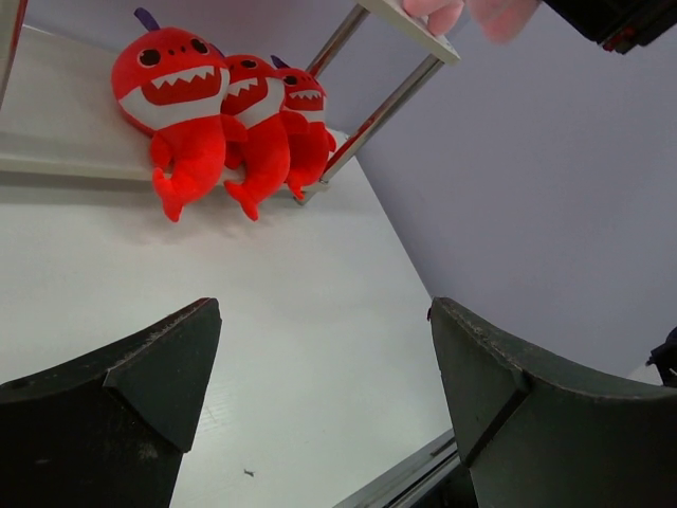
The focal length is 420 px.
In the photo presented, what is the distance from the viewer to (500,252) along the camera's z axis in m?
0.824

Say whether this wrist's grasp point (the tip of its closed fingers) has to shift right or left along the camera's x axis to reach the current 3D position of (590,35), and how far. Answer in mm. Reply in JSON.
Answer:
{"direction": "right", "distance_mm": 175}

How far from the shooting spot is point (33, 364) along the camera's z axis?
0.347 metres

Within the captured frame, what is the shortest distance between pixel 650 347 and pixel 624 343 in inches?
1.36

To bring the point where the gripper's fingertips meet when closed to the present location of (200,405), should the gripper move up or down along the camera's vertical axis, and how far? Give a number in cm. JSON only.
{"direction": "down", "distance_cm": 3.0}

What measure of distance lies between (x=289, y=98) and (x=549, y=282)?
56.3 cm

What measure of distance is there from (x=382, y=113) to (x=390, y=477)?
20.05 inches

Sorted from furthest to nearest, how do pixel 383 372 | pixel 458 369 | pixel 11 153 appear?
pixel 383 372 → pixel 11 153 → pixel 458 369

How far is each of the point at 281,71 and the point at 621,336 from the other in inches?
27.74

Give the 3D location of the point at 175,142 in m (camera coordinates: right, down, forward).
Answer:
(-0.185, -0.131, 0.459)

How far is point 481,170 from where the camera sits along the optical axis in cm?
84.6

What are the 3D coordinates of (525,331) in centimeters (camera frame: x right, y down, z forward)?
(35.5, 13.9, 79.5)

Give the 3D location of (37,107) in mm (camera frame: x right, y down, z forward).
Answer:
(-303, -152, 408)

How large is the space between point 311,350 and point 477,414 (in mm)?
478

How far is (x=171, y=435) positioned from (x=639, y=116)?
82.3cm

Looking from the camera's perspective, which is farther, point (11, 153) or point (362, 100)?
point (362, 100)

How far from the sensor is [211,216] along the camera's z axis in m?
0.579

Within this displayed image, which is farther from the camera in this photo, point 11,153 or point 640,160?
point 640,160

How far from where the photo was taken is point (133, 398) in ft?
0.292

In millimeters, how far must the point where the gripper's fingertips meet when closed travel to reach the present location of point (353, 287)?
563

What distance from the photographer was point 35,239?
40.3cm

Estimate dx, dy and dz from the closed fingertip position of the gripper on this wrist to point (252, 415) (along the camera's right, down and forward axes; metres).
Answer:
(-0.093, 0.156, 0.308)

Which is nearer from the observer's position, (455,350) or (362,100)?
(455,350)

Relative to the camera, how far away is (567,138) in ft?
2.433

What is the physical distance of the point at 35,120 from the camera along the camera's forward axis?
0.399 metres

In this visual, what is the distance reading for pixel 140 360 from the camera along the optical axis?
0.301 ft

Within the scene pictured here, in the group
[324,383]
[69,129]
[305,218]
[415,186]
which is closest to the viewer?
[69,129]
